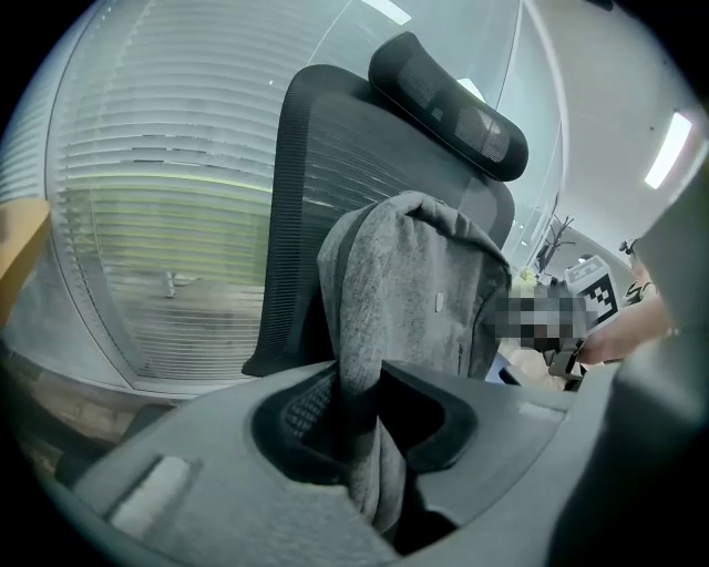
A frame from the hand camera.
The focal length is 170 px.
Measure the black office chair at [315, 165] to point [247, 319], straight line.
About 29.5 cm.
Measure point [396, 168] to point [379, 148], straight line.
About 4.5 cm.
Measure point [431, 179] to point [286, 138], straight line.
About 26.0 cm.
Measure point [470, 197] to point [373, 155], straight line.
About 23.9 cm.
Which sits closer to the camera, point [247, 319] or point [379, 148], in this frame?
Point [379, 148].
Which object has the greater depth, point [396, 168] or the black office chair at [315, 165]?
Point [396, 168].
